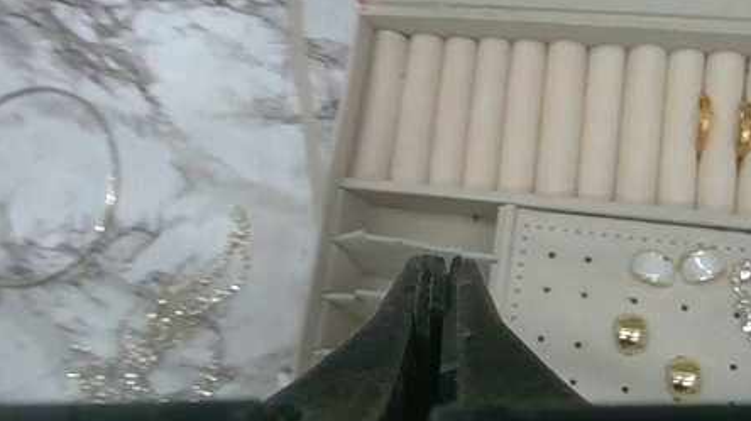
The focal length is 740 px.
How far does the arm still need to advance before the fingertips are even with the marble at pixel (124,9)? Reply in plain English.
Around 24.3 centimetres to go.
Side offset from my fingertips to the marble at pixel (124,9)? Reply in plain English.
18.3 centimetres left to line up with the marble at pixel (124,9).
